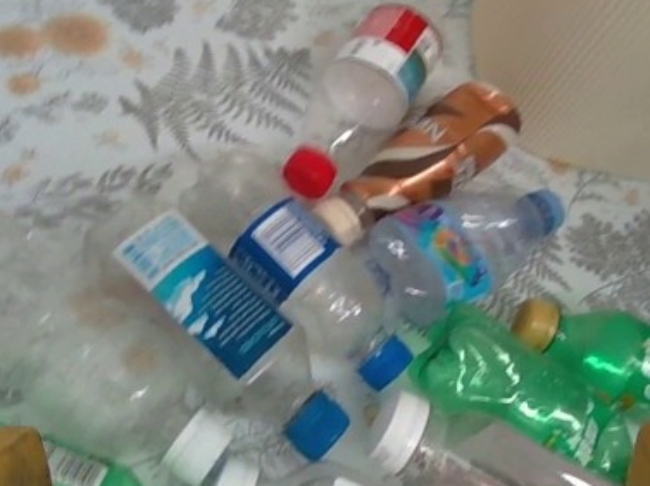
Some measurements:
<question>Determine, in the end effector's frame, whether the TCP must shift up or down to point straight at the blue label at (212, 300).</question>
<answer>down</answer>
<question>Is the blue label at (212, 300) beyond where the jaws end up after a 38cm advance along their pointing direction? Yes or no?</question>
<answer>no</answer>
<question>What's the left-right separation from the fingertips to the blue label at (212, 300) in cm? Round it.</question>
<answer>left: 6cm</answer>
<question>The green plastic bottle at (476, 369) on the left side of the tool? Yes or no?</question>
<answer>no</answer>
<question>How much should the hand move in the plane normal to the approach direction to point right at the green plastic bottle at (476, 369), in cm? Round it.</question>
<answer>right: 8cm; down: 16cm</answer>
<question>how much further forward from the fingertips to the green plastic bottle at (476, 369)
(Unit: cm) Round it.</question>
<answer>approximately 22cm</answer>
